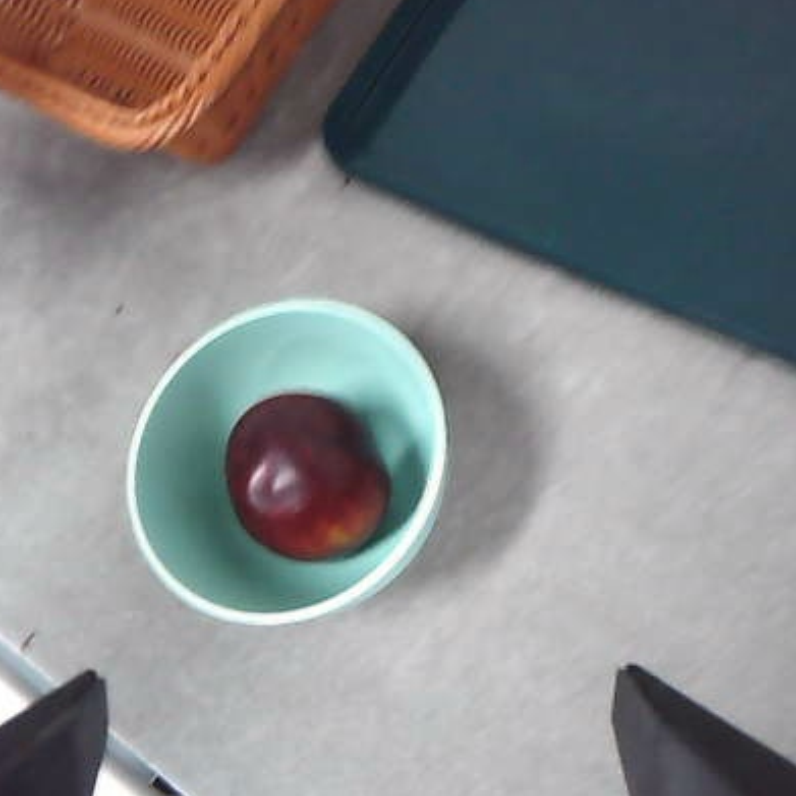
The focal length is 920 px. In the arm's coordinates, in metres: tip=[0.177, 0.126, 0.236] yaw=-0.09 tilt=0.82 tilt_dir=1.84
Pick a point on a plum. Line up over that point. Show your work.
Plum: pixel (306, 475)
Going straight down, the gripper lands at: (580, 789)
Offset right in the picture ≈ -0.076 m
Offset up in the picture ≈ 0.099 m
Picture right, in the arm's axes = (cos(yaw), sin(yaw)) = (cos(-0.09), sin(-0.09)) = (0.996, -0.090)
Picture up, in the arm's axes = (-sin(yaw), cos(yaw)) = (0.090, 0.996)
Move = offset right × picture right + offset up × picture up = -0.076 × (0.996, -0.090) + 0.099 × (0.090, 0.996) = (-0.067, 0.105) m
Target = tip + move = (0.177, 0.126) + (-0.067, 0.105) = (0.110, 0.231) m
Length of the move = √((-0.067)² + 0.105²) = 0.125 m
Lined up before the move (within 0.02 m)? 0.125 ≥ 0.02, so no
